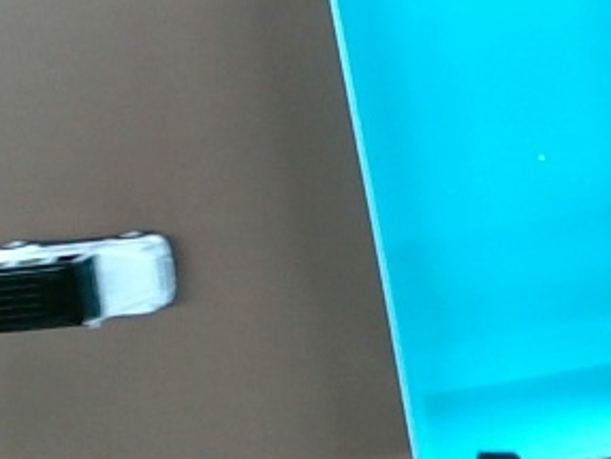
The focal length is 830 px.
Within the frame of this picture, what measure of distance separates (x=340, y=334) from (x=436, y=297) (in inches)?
2.78

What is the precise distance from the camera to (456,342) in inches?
22.91

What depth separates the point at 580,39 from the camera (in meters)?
0.53

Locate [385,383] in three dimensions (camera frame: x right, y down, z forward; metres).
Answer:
(0.056, 0.106, 0.586)

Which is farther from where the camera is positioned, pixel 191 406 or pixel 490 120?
pixel 191 406

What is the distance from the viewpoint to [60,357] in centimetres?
58.0

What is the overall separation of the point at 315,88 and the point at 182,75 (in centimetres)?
8.7

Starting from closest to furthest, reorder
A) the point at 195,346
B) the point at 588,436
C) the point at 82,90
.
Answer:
the point at 588,436
the point at 82,90
the point at 195,346

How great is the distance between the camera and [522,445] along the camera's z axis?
50.9 cm

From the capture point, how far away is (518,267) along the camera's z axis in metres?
0.57

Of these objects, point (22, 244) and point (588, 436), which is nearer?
point (588, 436)

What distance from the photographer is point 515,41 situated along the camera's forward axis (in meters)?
0.53

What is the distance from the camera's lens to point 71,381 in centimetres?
58.4

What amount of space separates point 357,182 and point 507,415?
0.18 meters

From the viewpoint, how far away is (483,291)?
0.57m

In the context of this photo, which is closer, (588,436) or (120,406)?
(588,436)

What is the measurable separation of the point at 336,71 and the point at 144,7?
0.13m

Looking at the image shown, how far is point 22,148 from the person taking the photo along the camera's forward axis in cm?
54.6

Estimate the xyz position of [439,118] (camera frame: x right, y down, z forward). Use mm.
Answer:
(88, -74, 544)

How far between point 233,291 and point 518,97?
23.0 centimetres

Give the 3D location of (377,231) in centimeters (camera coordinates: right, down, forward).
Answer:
(3.9, 0.1, 46.0)

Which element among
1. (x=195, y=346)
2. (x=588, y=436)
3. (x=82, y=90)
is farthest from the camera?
(x=195, y=346)

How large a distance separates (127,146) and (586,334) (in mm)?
340
